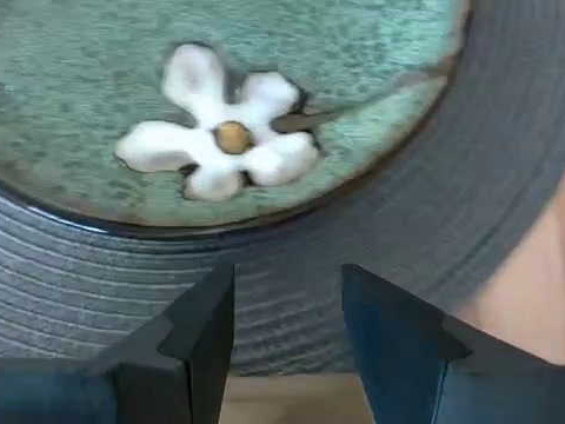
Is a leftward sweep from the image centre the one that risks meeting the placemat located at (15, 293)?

yes

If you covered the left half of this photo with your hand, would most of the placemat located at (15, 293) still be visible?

no

